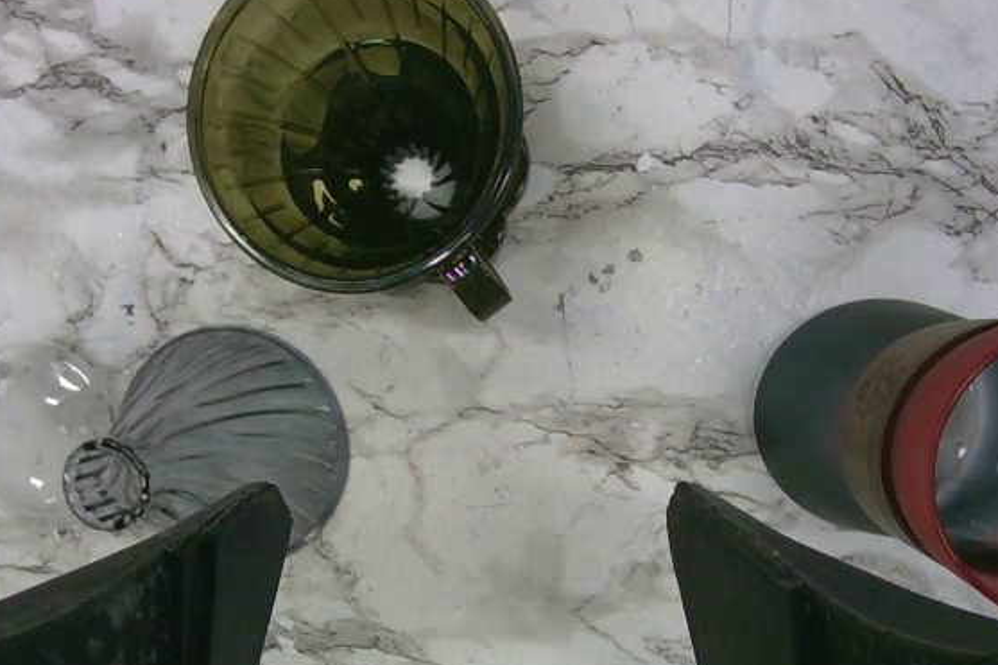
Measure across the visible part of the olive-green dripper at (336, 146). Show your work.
Actual size ~ 10.5 cm
Endpoints: (190, 146), (525, 146)
Size in pixels = 525 - 190 = 335 px
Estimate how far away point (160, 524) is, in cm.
31.9
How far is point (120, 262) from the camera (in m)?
0.31
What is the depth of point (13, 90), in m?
0.31
